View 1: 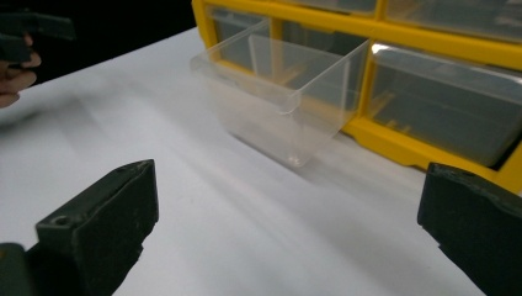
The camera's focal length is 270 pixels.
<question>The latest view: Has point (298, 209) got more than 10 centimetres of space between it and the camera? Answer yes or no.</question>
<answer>Yes.</answer>
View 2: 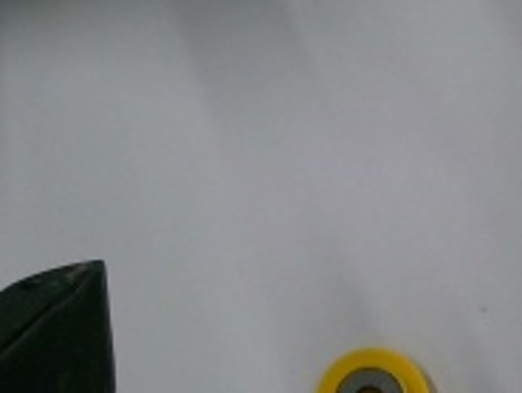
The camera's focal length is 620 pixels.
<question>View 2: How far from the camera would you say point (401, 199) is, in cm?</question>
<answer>18.6</answer>
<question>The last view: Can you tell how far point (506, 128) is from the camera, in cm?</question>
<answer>18.9</answer>
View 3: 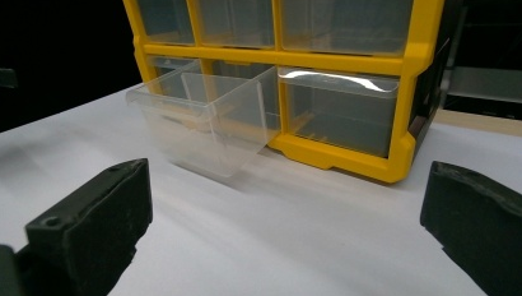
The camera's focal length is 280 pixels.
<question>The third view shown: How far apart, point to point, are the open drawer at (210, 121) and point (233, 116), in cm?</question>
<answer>2.9</answer>
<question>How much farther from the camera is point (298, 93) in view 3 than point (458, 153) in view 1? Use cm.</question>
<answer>6.8</answer>
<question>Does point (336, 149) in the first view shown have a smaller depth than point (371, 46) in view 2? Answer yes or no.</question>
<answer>No.</answer>
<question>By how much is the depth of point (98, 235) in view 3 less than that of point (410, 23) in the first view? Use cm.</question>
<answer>13.5</answer>
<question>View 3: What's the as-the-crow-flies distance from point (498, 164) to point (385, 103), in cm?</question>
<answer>14.3</answer>
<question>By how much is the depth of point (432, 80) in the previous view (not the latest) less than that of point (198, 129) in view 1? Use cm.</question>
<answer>12.6</answer>
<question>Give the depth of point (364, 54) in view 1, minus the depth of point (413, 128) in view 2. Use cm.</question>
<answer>3.1</answer>
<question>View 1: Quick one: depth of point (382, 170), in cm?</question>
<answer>25.4</answer>
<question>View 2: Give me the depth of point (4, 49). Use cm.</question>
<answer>27.6</answer>
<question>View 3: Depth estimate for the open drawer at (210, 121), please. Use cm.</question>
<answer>23.1</answer>
